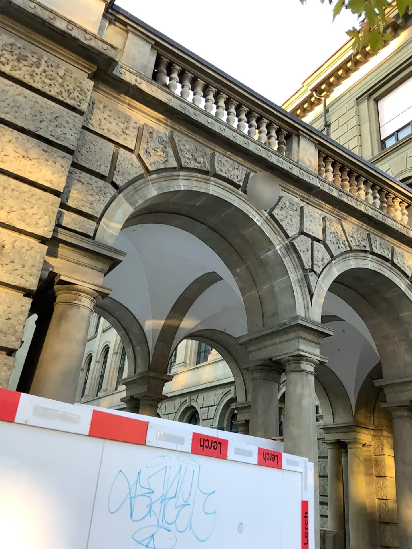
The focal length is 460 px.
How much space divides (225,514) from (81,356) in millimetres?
1824

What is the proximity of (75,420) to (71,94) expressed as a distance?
3.48 metres

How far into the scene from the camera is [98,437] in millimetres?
2736

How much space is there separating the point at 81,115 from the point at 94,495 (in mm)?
3659

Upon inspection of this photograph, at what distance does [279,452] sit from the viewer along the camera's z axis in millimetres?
4484

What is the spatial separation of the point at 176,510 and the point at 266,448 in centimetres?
132

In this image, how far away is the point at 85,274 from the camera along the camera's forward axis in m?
4.35

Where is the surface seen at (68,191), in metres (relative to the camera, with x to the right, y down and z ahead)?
(-1.32, -0.76, 4.43)

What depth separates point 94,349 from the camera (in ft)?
14.1

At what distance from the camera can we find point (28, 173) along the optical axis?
4.13 meters

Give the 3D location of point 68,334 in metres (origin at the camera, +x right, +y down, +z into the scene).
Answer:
(-1.25, 0.60, 4.18)

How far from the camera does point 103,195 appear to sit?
15.8ft

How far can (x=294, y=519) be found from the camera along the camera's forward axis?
15.1ft

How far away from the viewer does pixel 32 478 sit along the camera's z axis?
2.34 meters

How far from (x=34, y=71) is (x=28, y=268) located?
208cm

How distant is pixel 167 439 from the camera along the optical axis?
126 inches

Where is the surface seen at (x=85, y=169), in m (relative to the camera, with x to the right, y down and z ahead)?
(-1.22, -1.02, 4.68)
